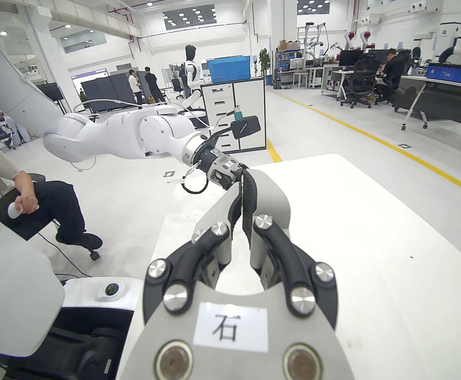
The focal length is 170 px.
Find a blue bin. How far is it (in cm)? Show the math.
Pixel: (229, 69)
Edges: (210, 71), (250, 66)
Apparent span = √((250 - 210)² + (71 - 66)²) = 40 px
Real span ≈ 48.8 cm
Distance from the camera = focal length · real span / apparent span = 170 · 48.8 / 40 = 207.4 cm
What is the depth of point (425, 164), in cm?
172.6
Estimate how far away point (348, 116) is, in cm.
338.7
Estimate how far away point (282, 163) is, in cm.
62.2
